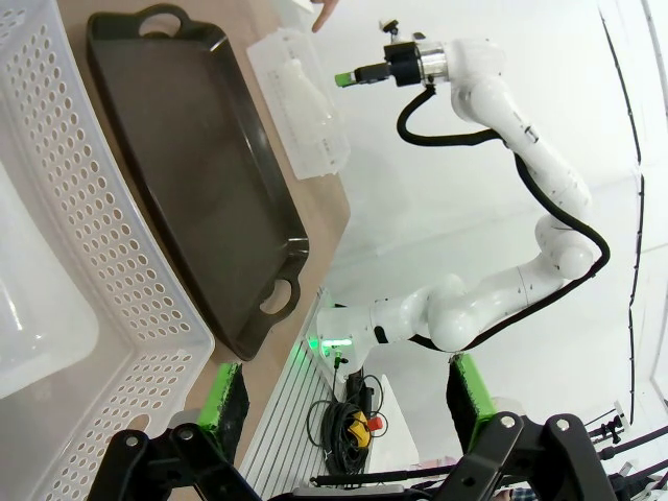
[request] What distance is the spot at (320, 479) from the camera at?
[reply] I'd say 74.7 centimetres.
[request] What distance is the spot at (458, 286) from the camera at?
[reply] I'd say 94.0 centimetres.
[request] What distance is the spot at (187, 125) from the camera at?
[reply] I'd say 40.7 centimetres.
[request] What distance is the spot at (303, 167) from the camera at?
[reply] I'd say 69.1 centimetres.
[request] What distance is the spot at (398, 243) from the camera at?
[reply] I'd say 167.4 centimetres.
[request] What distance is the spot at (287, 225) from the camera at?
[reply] I'd say 59.3 centimetres.
